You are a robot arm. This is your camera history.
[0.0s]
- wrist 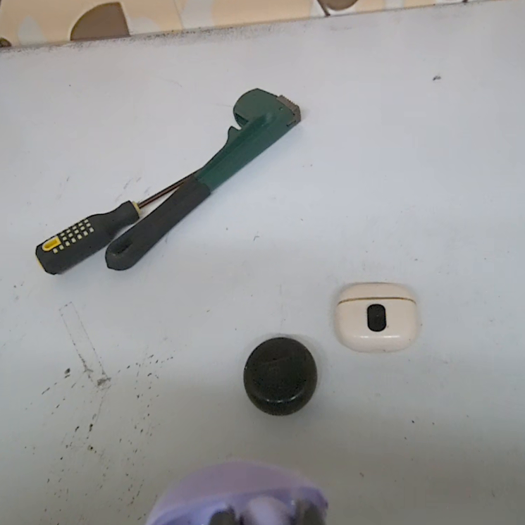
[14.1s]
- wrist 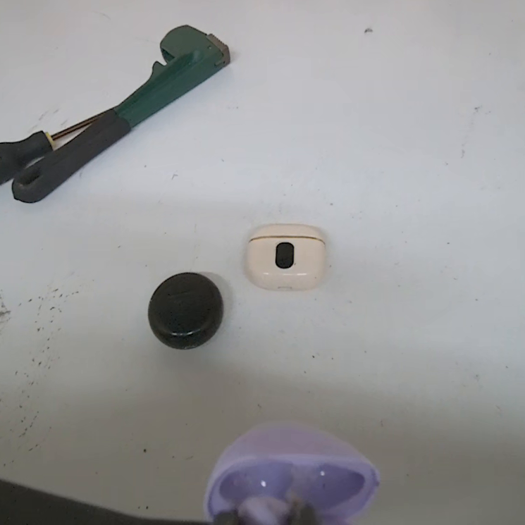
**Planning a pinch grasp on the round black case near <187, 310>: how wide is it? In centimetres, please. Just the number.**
5

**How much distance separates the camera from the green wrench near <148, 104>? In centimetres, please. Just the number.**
42

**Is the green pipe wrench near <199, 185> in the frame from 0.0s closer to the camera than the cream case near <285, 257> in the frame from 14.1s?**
no

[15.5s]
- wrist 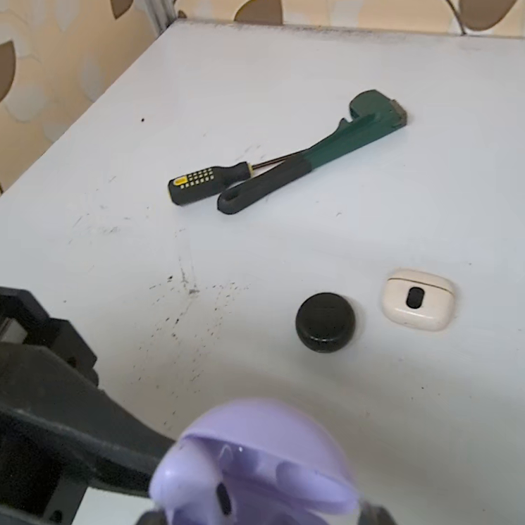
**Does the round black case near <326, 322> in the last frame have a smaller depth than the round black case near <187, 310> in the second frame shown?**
no

